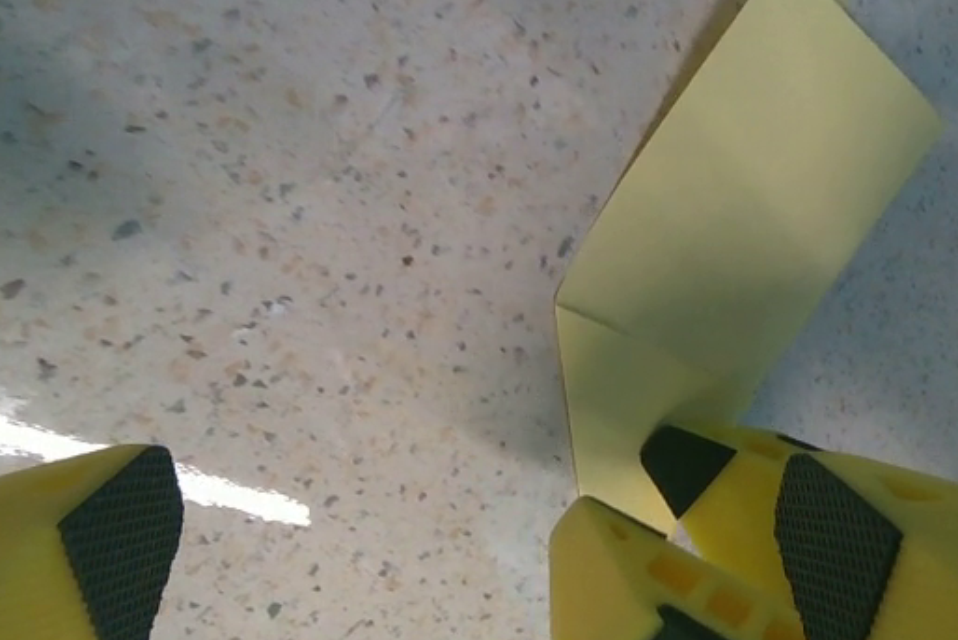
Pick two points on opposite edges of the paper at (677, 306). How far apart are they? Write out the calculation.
Real size ≈ 14.4 cm
Opposite edges: (574, 459), (862, 34)
Size in the image = sqrt((862 - 574)^2 + (459 - 34)^2) = 513 px
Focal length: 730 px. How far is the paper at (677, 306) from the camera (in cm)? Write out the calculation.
Depth = focal length * real size / size in the image = 730 * 14.4 / 513 = 20.5 cm
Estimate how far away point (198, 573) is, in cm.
14.9
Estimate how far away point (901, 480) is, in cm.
8.0
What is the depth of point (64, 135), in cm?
11.1
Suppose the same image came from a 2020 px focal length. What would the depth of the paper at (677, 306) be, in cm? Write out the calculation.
Depth = focal length * real size / size in the image = 2020 * 14.4 / 513 = 56.7 cm
